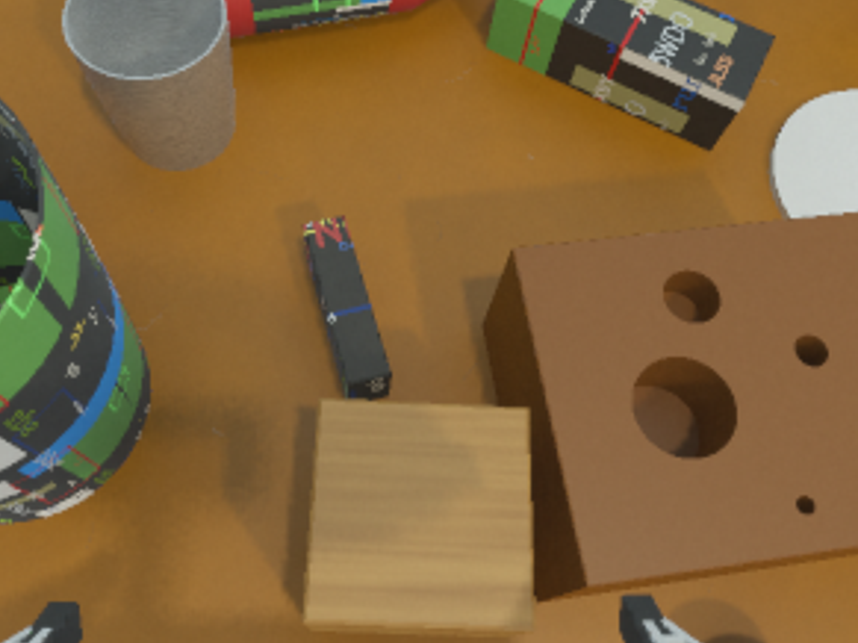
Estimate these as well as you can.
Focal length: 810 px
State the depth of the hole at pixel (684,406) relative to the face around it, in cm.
about 2.6 centimetres

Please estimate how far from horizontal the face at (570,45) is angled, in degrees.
about 90 degrees

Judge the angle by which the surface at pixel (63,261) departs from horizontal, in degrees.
about 89 degrees

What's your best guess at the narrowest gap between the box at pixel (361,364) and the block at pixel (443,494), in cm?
about 1.5 centimetres

